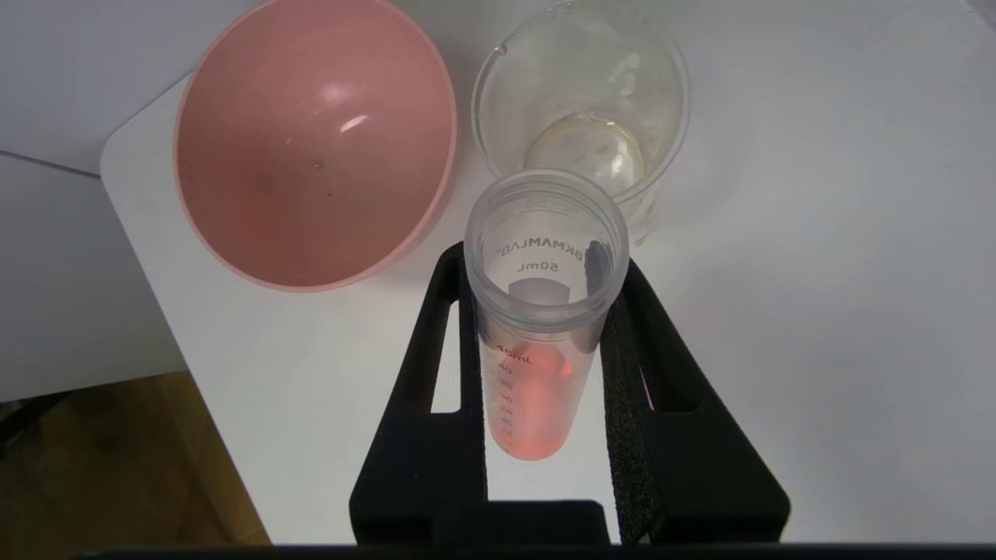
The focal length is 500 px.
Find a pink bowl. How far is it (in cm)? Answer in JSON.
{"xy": [316, 121], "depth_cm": 30.3}
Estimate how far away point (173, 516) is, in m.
1.216
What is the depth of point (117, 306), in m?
0.542
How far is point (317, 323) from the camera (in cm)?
32.0
